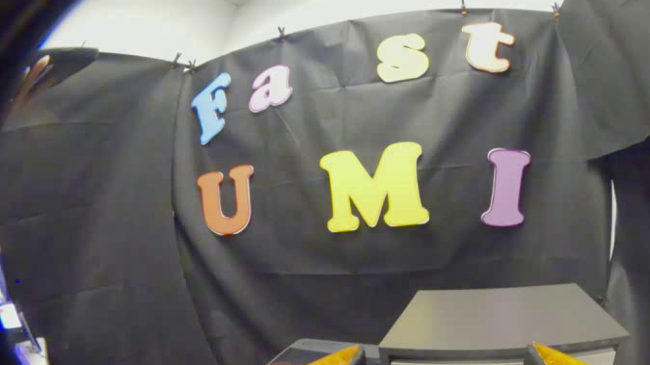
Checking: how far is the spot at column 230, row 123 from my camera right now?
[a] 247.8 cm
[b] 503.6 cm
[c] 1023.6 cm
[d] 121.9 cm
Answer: [d]
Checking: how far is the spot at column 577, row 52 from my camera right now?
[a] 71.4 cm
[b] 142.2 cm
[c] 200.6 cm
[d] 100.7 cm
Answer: [a]
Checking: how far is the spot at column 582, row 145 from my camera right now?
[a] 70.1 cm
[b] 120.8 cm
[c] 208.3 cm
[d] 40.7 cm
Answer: [a]
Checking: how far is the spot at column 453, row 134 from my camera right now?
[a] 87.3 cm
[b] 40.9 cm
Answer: [a]
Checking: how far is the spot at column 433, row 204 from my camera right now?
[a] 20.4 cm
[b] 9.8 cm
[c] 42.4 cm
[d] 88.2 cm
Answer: [d]
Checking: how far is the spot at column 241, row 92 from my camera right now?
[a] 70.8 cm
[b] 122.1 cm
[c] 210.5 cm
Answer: [b]
